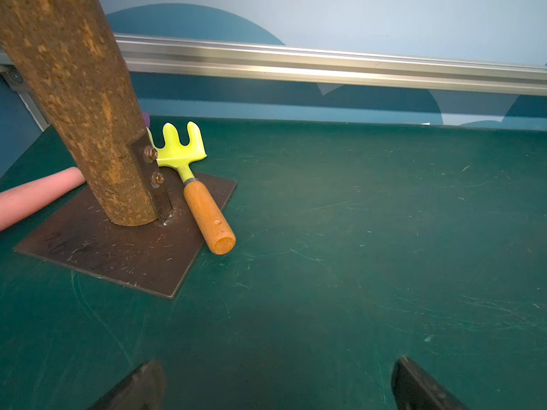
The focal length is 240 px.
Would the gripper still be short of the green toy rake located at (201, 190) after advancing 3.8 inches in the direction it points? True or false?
true
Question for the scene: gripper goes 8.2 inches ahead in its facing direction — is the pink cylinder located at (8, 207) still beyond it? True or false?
false
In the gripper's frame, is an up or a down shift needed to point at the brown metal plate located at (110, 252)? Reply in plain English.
To aim directly at the brown metal plate located at (110, 252), the end effector must shift, in its own frame, down.
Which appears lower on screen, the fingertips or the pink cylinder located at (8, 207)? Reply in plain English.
In the shot, the fingertips appear lower than the pink cylinder located at (8, 207).
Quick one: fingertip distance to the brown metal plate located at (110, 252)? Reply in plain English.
Close to 7.2 inches.
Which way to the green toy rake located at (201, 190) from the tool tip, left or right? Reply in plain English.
Hmm, left.
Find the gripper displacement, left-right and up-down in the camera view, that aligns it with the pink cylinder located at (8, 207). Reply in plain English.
Move the gripper 9.0 inches left and 0.3 inches up.
